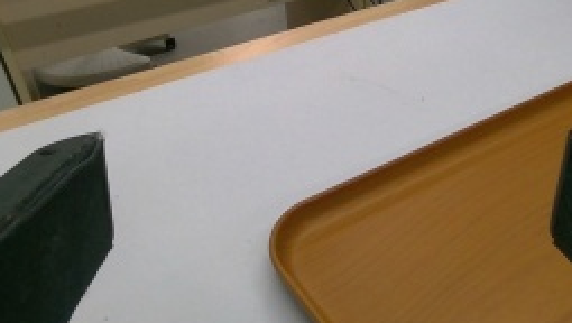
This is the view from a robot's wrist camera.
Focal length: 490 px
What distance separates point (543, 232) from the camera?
Depth: 22.8 centimetres.
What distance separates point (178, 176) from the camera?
Depth: 29.8 centimetres.
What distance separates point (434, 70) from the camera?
Depth: 38.6 centimetres.
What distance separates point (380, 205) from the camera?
Depth: 25.4 centimetres.
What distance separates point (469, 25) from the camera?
Depth: 46.3 centimetres.
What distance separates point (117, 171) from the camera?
Depth: 30.8 centimetres.
